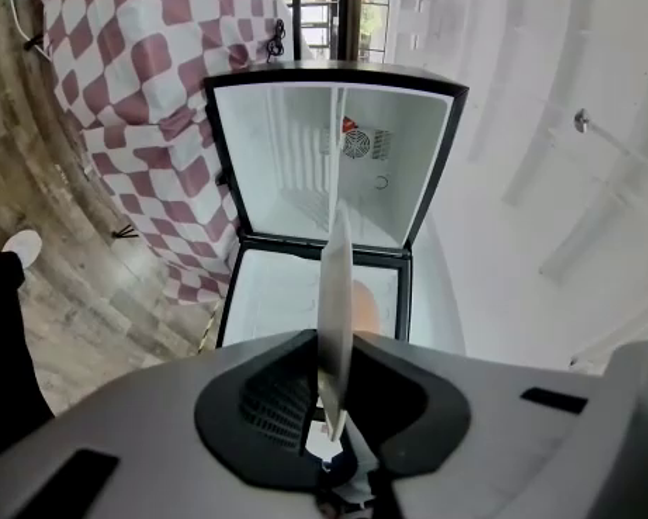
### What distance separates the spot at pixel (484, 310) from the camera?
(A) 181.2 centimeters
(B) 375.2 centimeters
A

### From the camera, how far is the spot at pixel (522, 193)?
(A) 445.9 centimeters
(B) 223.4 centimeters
B

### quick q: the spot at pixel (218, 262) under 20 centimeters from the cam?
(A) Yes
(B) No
B

